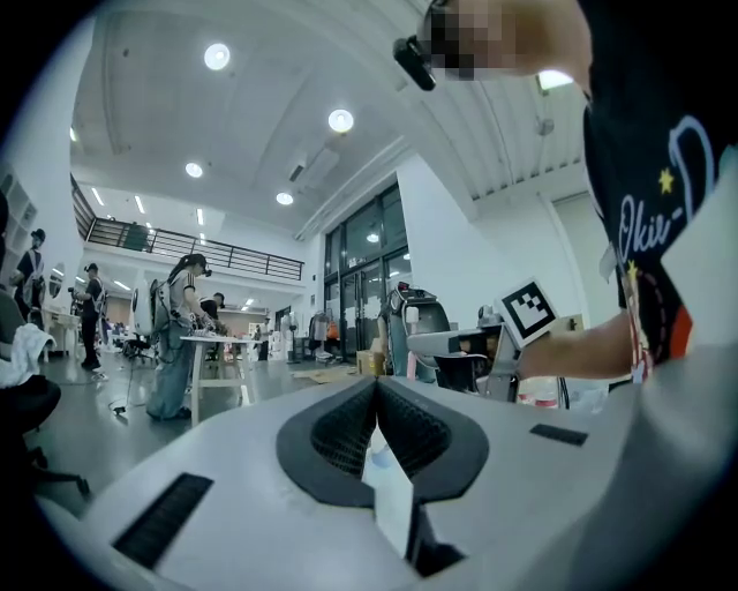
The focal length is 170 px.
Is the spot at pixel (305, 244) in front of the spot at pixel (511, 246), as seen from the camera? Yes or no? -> No
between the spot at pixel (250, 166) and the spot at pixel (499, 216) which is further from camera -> spot at pixel (250, 166)
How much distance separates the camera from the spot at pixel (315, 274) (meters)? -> 5.40
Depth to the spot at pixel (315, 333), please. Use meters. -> 4.56
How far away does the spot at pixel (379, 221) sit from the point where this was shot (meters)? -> 4.22
